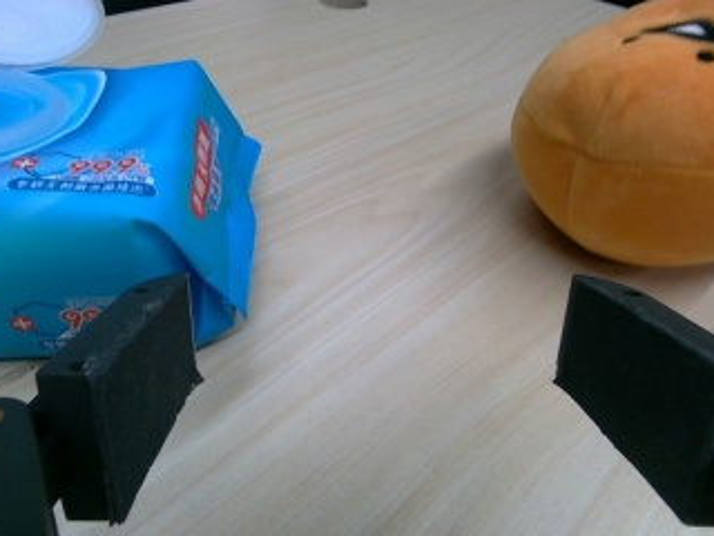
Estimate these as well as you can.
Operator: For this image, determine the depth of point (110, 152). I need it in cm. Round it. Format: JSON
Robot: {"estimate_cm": 15}
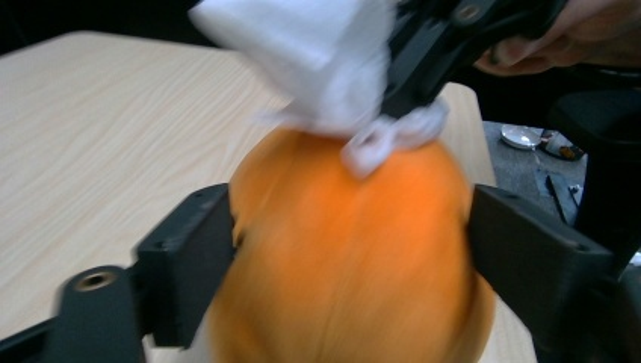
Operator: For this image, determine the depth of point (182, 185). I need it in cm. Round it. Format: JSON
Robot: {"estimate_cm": 25}
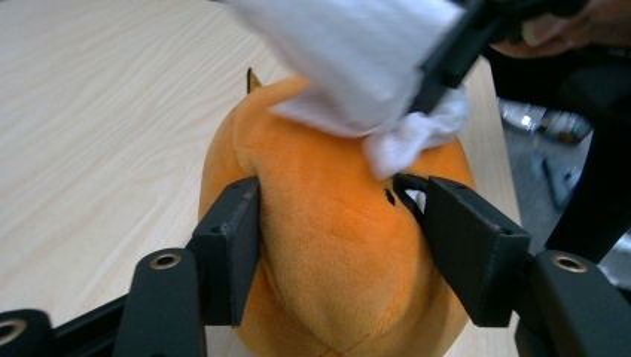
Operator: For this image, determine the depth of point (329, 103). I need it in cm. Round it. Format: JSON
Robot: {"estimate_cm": 10}
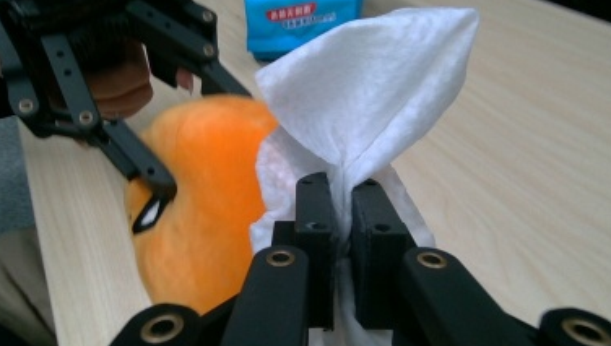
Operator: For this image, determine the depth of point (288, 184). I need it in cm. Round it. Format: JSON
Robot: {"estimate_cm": 11}
